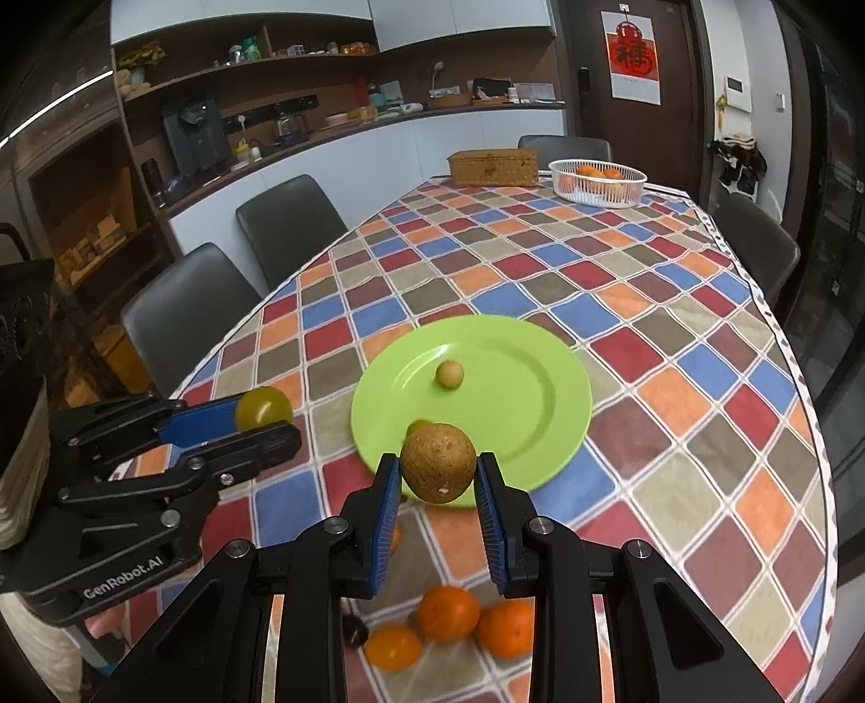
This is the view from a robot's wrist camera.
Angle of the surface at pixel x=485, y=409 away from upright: 90 degrees
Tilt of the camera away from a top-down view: 49 degrees
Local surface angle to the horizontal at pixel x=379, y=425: 21 degrees
